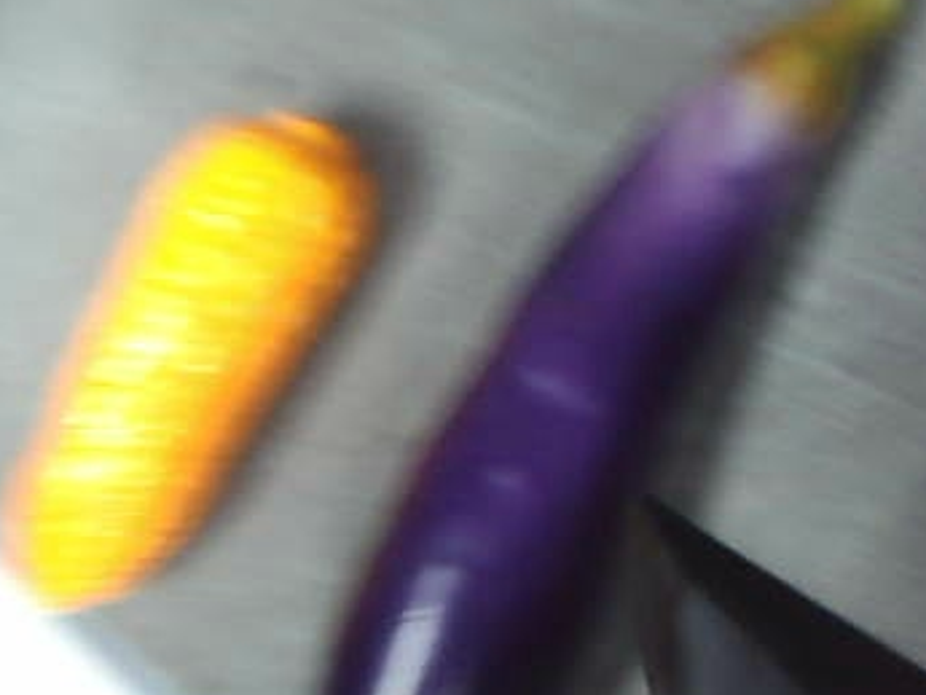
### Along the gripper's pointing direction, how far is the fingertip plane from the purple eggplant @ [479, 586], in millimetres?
Something like 84 millimetres.

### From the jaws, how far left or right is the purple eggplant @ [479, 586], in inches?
1.3 inches to the right.

